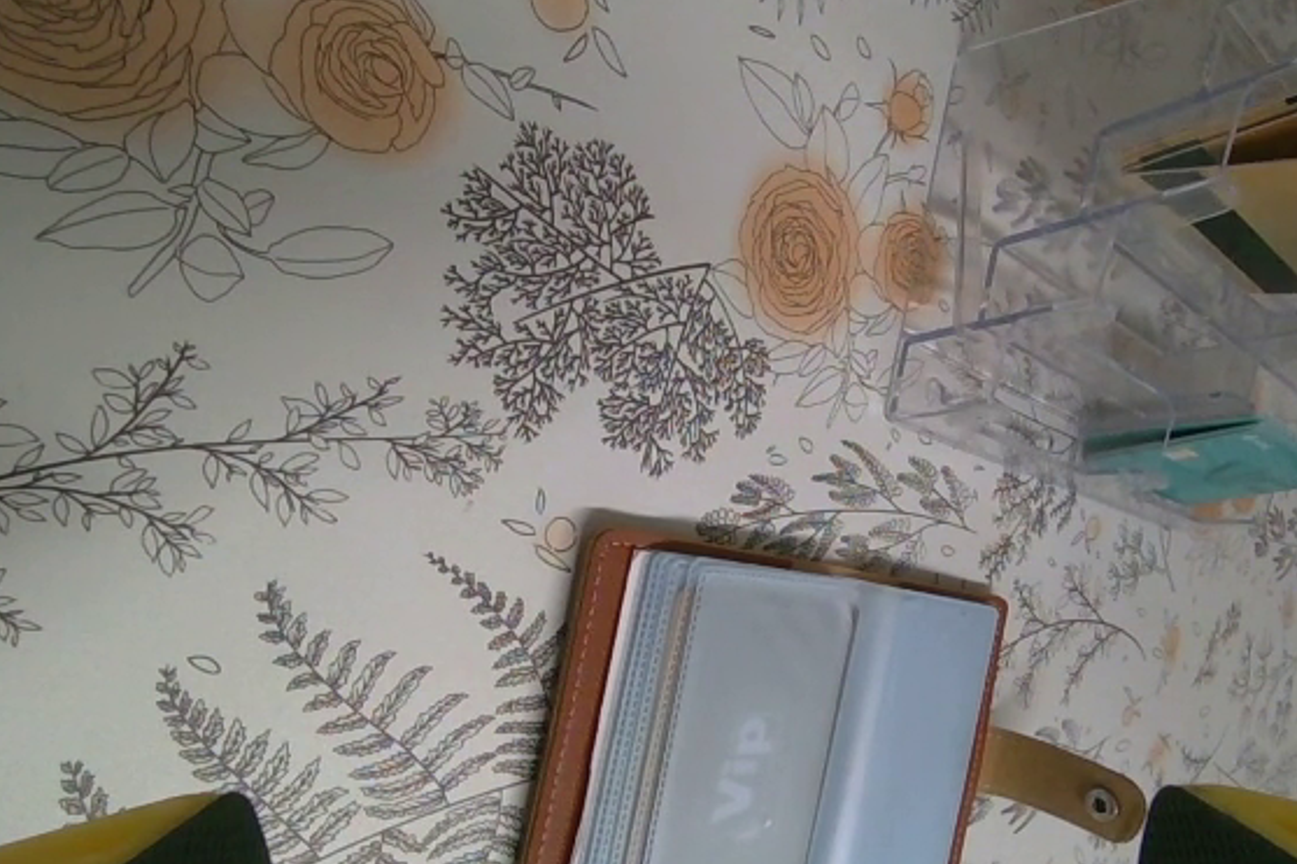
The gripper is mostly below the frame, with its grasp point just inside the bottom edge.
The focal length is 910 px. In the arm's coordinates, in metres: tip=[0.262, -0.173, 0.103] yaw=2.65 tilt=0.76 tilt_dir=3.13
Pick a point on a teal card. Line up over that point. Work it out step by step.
Teal card: pixel (1212, 457)
Going straight down, the gripper lands at: (376, 648)
Gap right in the picture ≈ 0.264 m
Gap up in the picture ≈ 0.020 m
Picture right, in the arm's axes = (cos(yaw), sin(yaw)) = (cos(2.65), sin(2.65)) = (-0.882, 0.472)
Picture up, in the arm's axes = (-sin(yaw), cos(yaw)) = (-0.472, -0.882)
Move = gap right · picture right + gap up · picture up = 0.264 · (-0.882, 0.472) + 0.020 · (-0.472, -0.882) = (-0.242, 0.107) m
Target = tip + move = (0.262, -0.173) + (-0.242, 0.107) = (0.020, -0.066) m
Length of the move = √((-0.242)² + 0.107²) = 0.265 m
Lined up before the move (within 0.02 m)? 0.265 ≥ 0.02, so no
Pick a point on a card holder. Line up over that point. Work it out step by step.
Card holder: pixel (748, 790)
Going straight down, the gripper lands at: (376, 648)
Gap right in the picture ≈ 0.079 m
Gap up in the picture ≈ -0.047 m
Picture right, in the arm's axes = (cos(yaw), sin(yaw)) = (cos(2.65), sin(2.65)) = (-0.882, 0.472)
Picture up, in the arm's axes = (-sin(yaw), cos(yaw)) = (-0.472, -0.882)
Move = gap right · picture right + gap up · picture up = 0.079 · (-0.882, 0.472) + (-0.047) · (-0.472, -0.882) = (-0.047, 0.079) m
Target = tip + move = (0.262, -0.173) + (-0.047, 0.079) = (0.215, -0.094) m
Length of the move = √((-0.047)² + 0.079²) = 0.092 m
Lined up before the move (within 0.02 m)? 0.092 ≥ 0.02, so no
